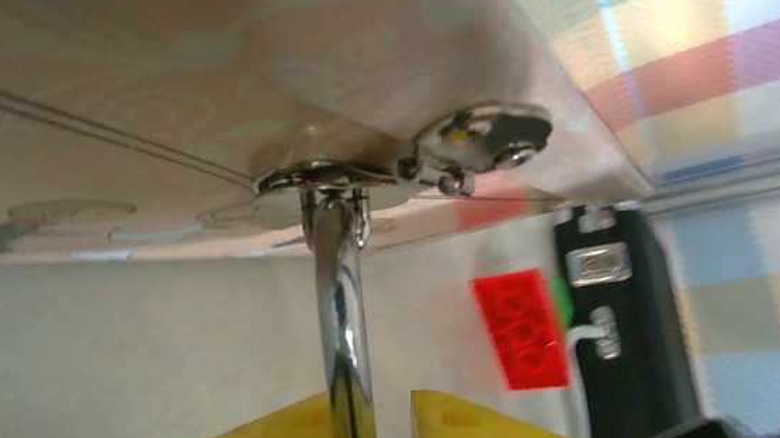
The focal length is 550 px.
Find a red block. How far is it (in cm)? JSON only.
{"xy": [515, 301], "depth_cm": 26.7}
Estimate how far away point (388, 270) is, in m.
0.205
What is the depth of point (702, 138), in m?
0.647
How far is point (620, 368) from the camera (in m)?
0.383
